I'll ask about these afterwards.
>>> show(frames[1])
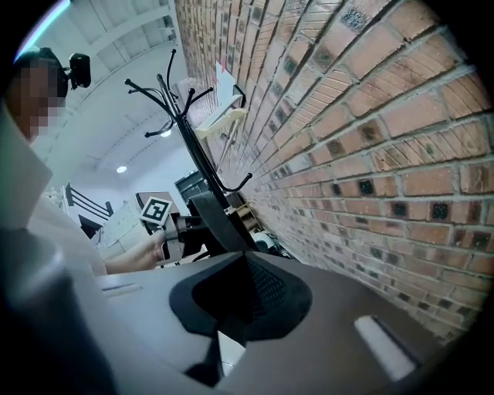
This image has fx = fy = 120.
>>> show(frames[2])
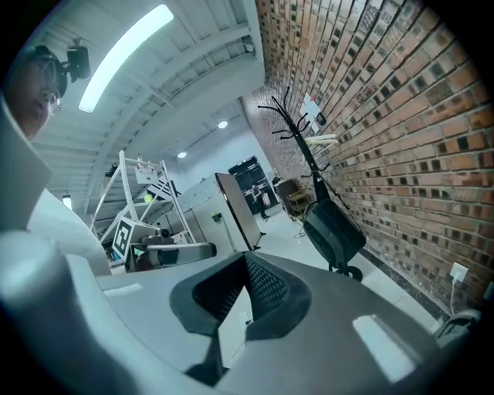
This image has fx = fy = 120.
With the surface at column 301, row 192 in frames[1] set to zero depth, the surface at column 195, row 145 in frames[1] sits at -13.6cm.
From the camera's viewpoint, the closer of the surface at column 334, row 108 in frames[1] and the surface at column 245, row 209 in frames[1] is the surface at column 334, row 108 in frames[1].
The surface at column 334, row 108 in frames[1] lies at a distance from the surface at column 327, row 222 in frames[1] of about 40.0cm.
